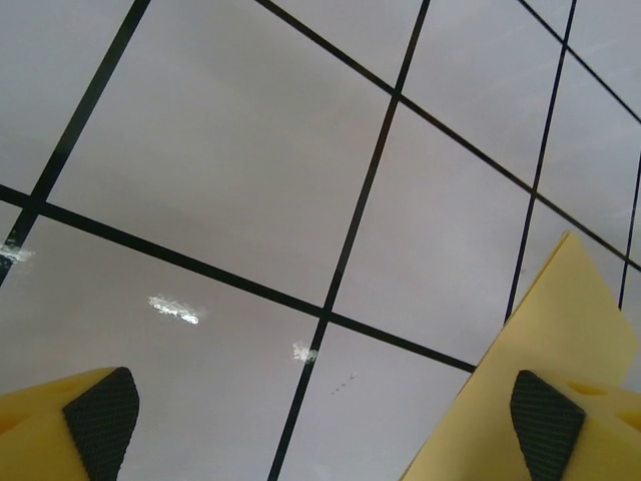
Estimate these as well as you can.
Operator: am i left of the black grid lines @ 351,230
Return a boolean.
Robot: True
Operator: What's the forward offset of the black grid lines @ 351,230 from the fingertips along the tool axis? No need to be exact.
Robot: Approx. 3in.
